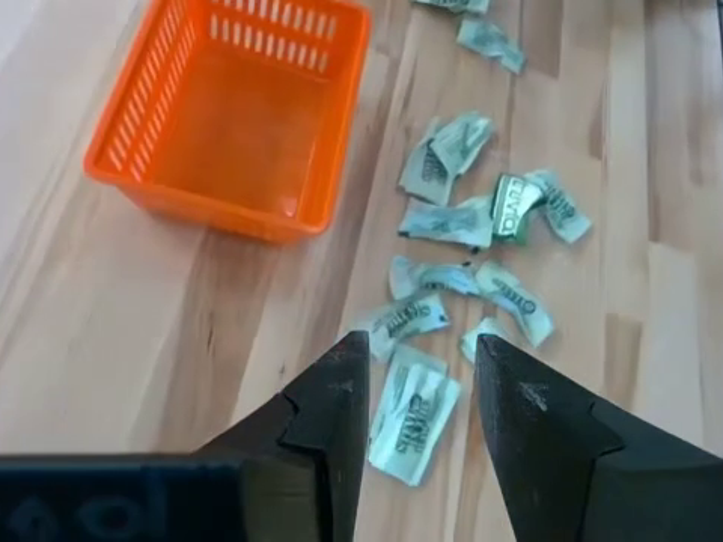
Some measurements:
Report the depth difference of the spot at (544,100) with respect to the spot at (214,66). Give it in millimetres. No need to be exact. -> About 65 mm further away.
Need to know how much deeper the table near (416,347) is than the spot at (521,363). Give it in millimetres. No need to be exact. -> Close to 199 mm.
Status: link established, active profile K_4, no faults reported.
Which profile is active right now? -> The active profile is K_4.
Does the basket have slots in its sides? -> Yes, it does.
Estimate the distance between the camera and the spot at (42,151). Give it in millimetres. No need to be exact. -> It's 272 mm away.
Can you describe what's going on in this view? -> A dark two-fingered gripper is held over a light wooden surface. Several small, pale green wrapped packets are scattered in front of it, some with dark printing. An orange plastic basket with slotted sides sits to the left of them.
